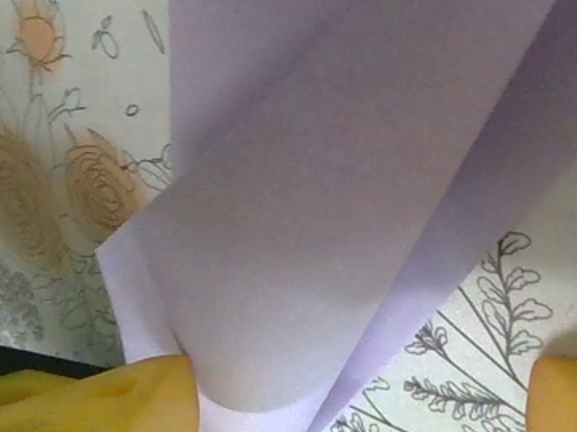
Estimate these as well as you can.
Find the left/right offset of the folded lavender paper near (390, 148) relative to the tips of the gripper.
right by 3 millimetres
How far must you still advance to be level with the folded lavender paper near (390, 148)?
7 millimetres
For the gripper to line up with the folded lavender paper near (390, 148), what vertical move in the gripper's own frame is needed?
up by 35 millimetres
